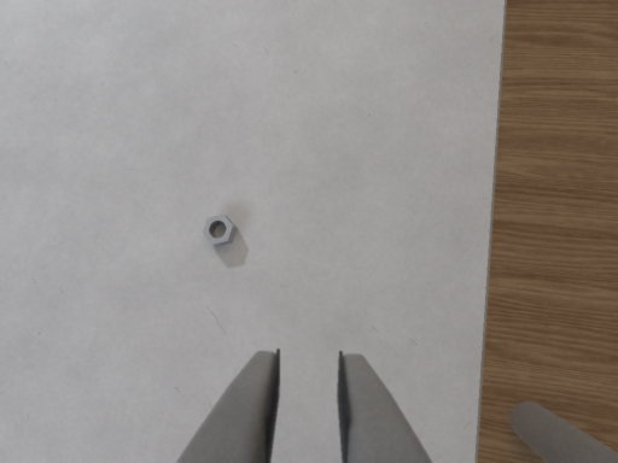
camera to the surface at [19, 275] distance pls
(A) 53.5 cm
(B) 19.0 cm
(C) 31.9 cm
(C) 31.9 cm
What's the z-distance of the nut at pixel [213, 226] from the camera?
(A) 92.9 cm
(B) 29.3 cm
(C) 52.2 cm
(B) 29.3 cm
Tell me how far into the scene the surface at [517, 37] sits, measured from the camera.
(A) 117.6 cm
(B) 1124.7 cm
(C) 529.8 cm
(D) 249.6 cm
(A) 117.6 cm
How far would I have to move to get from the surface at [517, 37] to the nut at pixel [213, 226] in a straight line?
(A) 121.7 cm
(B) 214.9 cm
(A) 121.7 cm
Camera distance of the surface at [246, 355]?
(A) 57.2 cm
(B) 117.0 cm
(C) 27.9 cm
(C) 27.9 cm
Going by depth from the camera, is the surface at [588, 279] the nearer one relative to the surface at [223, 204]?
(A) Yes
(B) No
(B) No
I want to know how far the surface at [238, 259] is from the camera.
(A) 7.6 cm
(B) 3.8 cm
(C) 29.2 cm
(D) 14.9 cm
(C) 29.2 cm
